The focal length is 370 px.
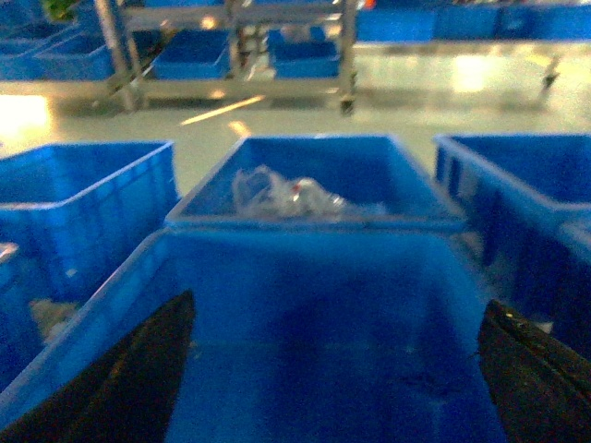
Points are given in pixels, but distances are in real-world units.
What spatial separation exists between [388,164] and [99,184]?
55.7 cm

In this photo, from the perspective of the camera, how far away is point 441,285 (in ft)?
1.20

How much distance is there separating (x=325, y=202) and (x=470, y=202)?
0.855 feet

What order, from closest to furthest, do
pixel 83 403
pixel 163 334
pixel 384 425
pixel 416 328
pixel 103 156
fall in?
pixel 83 403 → pixel 163 334 → pixel 384 425 → pixel 416 328 → pixel 103 156

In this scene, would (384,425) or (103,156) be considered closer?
(384,425)

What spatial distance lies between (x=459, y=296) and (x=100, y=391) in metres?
0.31

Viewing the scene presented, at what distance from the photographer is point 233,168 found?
2.326 ft

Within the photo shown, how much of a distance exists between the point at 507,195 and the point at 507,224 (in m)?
0.04

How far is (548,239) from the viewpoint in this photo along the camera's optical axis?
16.63 inches

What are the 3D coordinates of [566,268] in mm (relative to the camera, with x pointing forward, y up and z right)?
(394, -40, 281)

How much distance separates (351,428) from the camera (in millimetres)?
364

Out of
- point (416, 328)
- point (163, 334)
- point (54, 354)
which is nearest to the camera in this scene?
point (163, 334)

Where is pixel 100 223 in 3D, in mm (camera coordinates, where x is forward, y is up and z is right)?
(574, 11, -318)

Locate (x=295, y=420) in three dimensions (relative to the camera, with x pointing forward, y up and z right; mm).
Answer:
(376, -193, -9)

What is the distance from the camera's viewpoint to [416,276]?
0.41 m

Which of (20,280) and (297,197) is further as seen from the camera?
(297,197)

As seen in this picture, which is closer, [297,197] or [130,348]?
[130,348]

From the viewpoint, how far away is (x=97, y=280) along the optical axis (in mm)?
571

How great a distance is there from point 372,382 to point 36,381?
310 millimetres

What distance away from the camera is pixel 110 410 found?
6.8cm

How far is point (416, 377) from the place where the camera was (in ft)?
1.33

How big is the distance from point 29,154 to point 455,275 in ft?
2.95

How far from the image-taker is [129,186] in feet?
2.18
